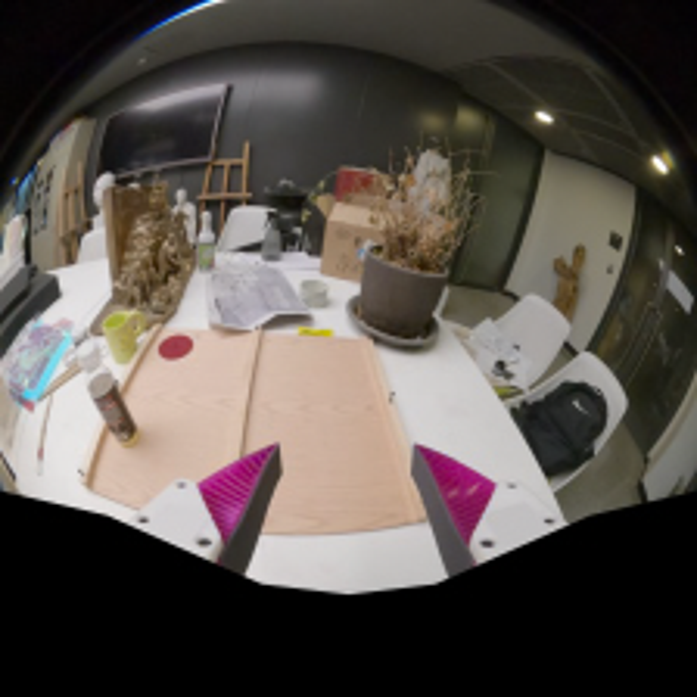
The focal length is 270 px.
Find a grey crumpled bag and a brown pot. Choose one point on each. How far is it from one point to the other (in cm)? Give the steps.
Grey crumpled bag: at (250, 297), depth ~ 75.4 cm
Brown pot: at (402, 294), depth ~ 62.4 cm
Gap in the image plane ~ 41.8 cm
Depth gap = 75.4 - 62.4 = 13.0 cm
Straight-line distance = sqrt(gap in the image plane**2 + depth gap**2) = sqrt(41.8**2 + 13.0**2) = 43.8 cm
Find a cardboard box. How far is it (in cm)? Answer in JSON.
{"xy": [346, 231], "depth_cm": 89.1}
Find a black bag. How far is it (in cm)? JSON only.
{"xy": [567, 424], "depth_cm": 71.6}
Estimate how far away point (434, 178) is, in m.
1.915
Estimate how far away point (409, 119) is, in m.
1.899
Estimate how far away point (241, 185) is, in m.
2.002
